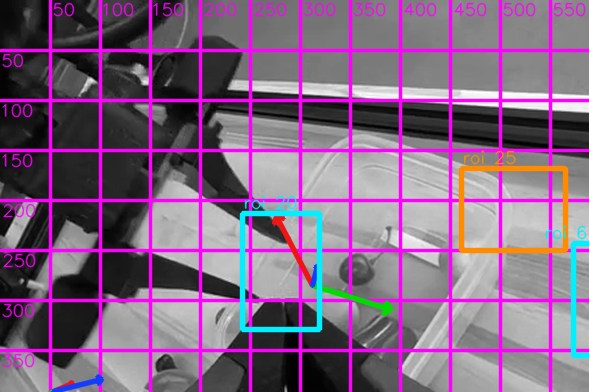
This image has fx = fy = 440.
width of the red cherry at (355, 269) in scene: 2.6 centimetres
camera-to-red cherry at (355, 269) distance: 31.6 centimetres
